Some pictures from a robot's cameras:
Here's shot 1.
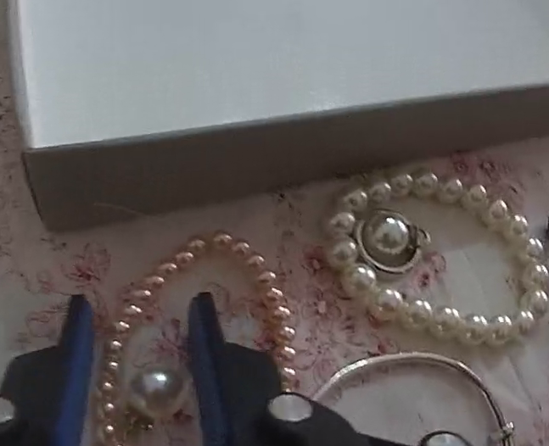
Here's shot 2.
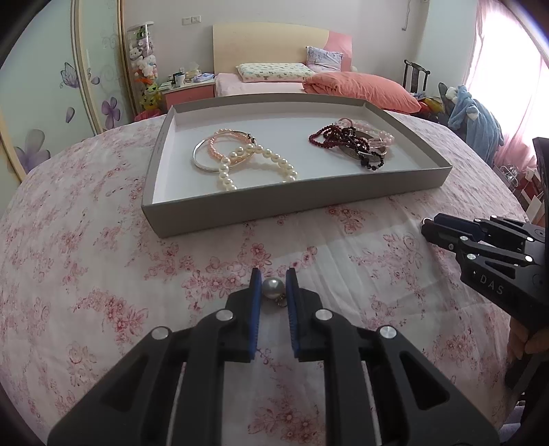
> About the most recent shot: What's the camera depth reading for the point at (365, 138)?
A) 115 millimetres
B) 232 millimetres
B) 232 millimetres
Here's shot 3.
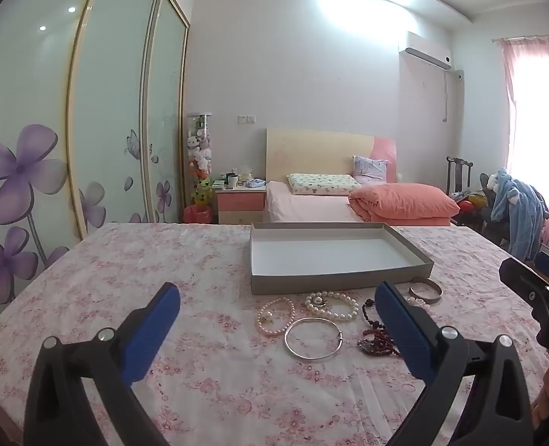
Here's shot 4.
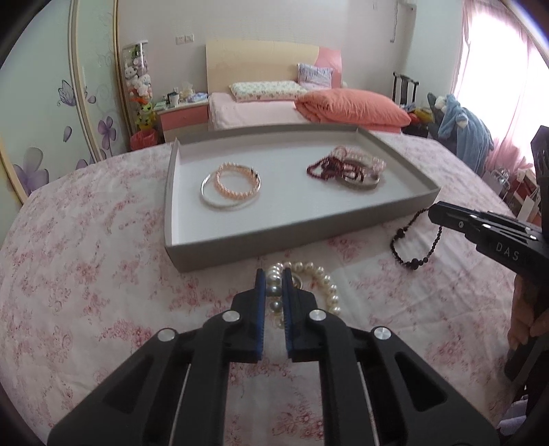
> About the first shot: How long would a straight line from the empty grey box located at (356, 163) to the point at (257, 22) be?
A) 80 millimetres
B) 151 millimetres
A) 80 millimetres
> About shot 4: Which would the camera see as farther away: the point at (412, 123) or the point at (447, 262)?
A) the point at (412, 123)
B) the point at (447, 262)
A) the point at (412, 123)
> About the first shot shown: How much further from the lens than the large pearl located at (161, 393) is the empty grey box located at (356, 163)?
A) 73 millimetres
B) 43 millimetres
B) 43 millimetres
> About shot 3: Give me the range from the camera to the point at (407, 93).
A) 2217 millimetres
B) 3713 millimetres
A) 2217 millimetres
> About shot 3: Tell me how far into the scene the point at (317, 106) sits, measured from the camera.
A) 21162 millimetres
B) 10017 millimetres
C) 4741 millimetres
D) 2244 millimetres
D) 2244 millimetres
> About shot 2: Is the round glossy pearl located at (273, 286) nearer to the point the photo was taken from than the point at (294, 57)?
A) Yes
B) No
A) Yes
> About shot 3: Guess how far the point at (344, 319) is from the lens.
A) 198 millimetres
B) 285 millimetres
B) 285 millimetres
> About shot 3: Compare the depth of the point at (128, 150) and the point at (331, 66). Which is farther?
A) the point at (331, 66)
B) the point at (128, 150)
A) the point at (331, 66)
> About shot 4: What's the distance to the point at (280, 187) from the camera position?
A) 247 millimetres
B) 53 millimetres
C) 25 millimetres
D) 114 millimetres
A) 247 millimetres
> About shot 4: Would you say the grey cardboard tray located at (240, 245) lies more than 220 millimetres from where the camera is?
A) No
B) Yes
A) No
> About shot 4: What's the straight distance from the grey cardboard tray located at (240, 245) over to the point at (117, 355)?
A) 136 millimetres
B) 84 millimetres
A) 136 millimetres
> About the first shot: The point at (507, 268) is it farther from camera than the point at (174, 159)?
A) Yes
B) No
A) Yes
